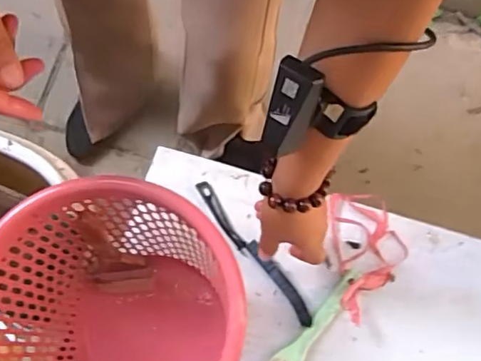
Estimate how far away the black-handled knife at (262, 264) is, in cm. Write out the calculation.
Edges: (196, 183), (311, 322)
Actual span across the line of sight ≈ 22.8 cm
Span in pixels = √((311 - 196)² + (322 - 183)²) = 180 px
Focal length ≈ 520 px
Depth = focal length · actual span / span in pixels = 520 · 22.8 / 180 = 65.9 cm
